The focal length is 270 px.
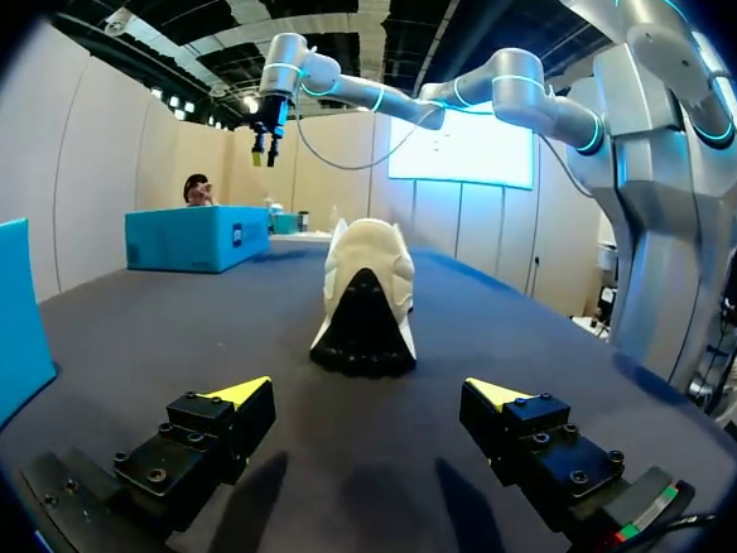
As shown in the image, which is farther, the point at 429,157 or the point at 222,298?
the point at 429,157

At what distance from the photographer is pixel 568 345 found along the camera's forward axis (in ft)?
0.86

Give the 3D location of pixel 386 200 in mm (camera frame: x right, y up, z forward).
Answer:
(165, 690, 2344)

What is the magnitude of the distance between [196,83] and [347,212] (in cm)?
479.4

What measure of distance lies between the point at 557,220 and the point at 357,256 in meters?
2.68

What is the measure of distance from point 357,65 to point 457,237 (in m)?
3.85

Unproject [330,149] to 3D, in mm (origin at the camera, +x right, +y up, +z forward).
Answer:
(-369, 1216, 2340)

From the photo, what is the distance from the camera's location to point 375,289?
0.20 m

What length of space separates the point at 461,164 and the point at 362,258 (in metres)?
1.74

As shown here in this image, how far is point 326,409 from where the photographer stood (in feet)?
0.54

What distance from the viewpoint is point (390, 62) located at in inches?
145.83

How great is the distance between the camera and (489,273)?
7.490 feet

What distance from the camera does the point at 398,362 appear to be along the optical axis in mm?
208

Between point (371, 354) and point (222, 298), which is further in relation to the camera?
point (222, 298)

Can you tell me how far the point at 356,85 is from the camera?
0.64 metres

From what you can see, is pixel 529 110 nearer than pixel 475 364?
No

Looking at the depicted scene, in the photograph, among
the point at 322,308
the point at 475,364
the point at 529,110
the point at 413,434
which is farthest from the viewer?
the point at 529,110

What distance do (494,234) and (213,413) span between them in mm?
2484

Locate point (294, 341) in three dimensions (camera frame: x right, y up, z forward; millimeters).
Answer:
(-74, -65, 256)

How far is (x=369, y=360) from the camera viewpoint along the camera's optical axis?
0.20 metres

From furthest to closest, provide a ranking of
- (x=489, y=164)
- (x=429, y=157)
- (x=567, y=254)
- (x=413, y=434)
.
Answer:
(x=567, y=254), (x=429, y=157), (x=489, y=164), (x=413, y=434)

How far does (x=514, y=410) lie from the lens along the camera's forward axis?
0.219 ft

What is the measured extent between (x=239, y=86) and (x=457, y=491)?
19.771 feet
